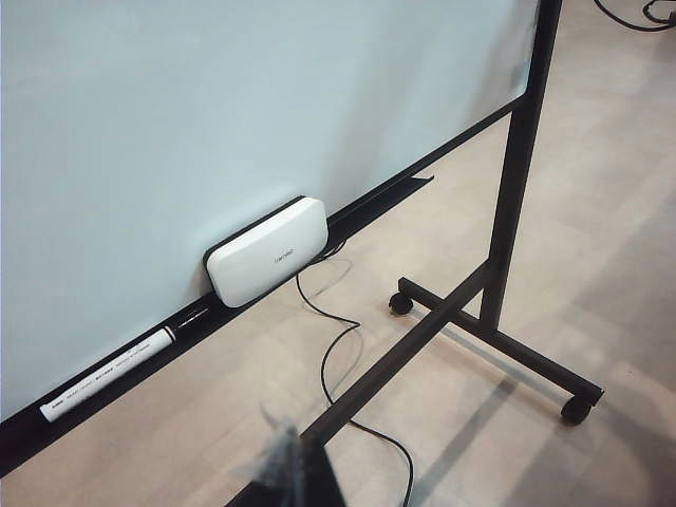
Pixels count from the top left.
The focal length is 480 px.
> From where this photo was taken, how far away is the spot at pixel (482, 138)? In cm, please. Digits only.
205.0
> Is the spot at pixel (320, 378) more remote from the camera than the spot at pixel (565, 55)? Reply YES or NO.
NO
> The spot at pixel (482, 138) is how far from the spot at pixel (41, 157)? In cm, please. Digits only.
195.9
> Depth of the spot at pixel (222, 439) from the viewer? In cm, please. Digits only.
108.4
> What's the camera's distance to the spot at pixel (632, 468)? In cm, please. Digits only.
95.1
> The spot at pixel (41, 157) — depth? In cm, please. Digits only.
30.0
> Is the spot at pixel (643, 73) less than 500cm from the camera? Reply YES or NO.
YES
